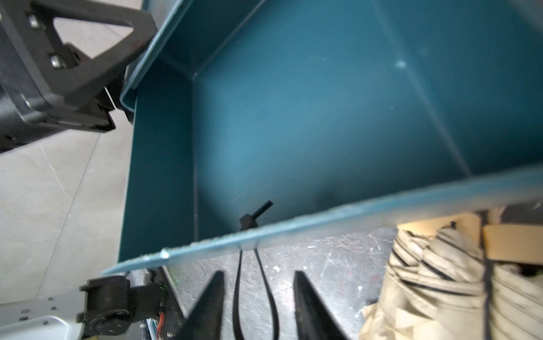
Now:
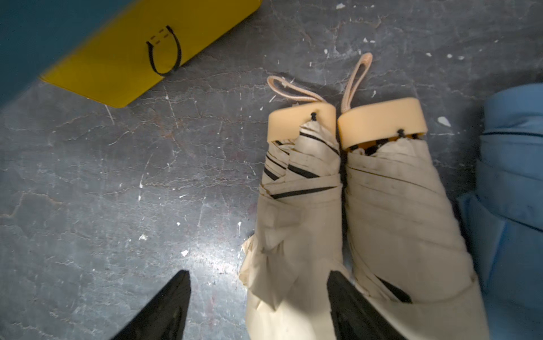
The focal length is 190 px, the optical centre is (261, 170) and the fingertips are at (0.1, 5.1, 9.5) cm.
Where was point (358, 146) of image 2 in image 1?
[509, 261]
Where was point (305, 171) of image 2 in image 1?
[440, 272]
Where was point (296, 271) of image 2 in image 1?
out of view
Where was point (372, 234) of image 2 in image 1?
out of view
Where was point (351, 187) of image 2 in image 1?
[497, 302]
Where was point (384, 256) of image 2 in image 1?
out of view
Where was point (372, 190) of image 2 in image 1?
[526, 314]
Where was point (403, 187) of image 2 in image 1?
out of view
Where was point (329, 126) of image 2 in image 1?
[472, 234]
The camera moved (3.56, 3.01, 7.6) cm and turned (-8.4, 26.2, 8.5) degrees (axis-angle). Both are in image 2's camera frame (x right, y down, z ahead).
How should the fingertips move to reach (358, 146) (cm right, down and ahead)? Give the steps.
Same point in image 1: (509, 261)
Lens distortion: small, but non-square pixels can throw off triangulation
Depth ~ 13.3 cm
Right of the camera = (x - centre x) * depth / focal length = (358 - 261) * 13.3 / 190 = 6.8 cm
Down from the camera = (y - centre y) * depth / focal length = (146 - 170) * 13.3 / 190 = -1.7 cm
From the fingertips = (right, down, depth) - fingertips = (6.8, -1.7, 13.3) - (0.1, 5.1, 9.5) = (6.7, -6.8, 3.8) cm
Between the fingers? no
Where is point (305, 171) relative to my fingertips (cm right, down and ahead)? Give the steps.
Same point in image 1: (440, 272)
Lens distortion: small, but non-square pixels can throw off triangulation
Depth ~ 12.2 cm
Right of the camera = (x - centre x) * depth / focal length = (305 - 261) * 12.2 / 190 = 2.8 cm
Down from the camera = (y - centre y) * depth / focal length = (171 - 170) * 12.2 / 190 = 0.1 cm
From the fingertips = (right, down, depth) - fingertips = (2.8, 0.1, 12.2) - (0.1, 5.1, 9.5) = (2.7, -5.0, 2.7) cm
Between the fingers? no
